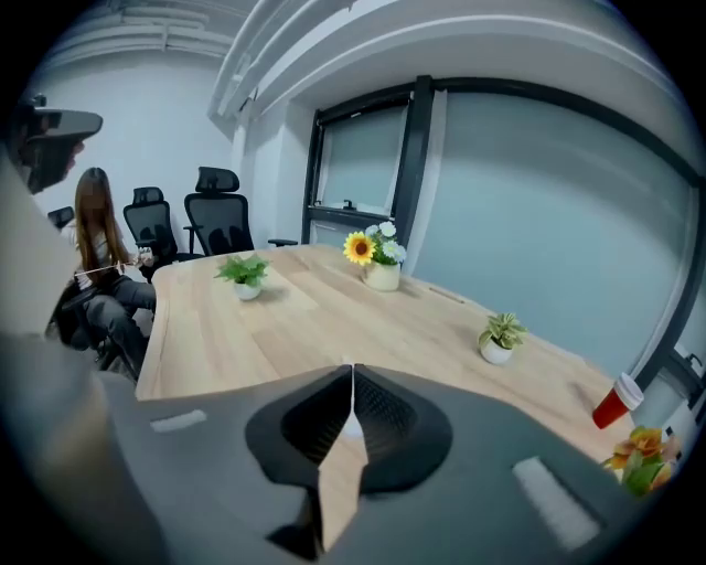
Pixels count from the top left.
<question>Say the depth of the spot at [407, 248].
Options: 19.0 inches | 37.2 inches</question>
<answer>37.2 inches</answer>
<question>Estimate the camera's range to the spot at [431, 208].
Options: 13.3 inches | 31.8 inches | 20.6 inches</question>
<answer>31.8 inches</answer>
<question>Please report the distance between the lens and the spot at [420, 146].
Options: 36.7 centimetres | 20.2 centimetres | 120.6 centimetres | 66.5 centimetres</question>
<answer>66.5 centimetres</answer>
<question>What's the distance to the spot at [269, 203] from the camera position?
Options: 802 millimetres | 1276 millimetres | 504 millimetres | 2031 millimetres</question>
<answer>1276 millimetres</answer>
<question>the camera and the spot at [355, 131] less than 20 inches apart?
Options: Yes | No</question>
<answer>No</answer>
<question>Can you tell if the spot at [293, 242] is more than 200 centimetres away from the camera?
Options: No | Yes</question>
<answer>No</answer>
